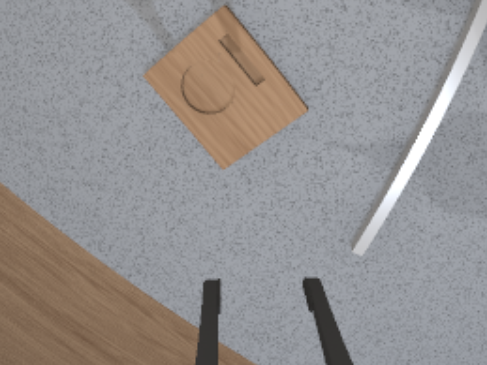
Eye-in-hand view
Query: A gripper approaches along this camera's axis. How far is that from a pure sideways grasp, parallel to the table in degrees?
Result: 63
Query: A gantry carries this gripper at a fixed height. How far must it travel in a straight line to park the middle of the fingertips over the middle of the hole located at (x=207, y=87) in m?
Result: 0.065
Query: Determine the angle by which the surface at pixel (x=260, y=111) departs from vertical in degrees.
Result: 90
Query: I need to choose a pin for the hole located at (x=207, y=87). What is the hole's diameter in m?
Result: 0.041
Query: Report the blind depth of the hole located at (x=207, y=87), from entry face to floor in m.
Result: 0.005
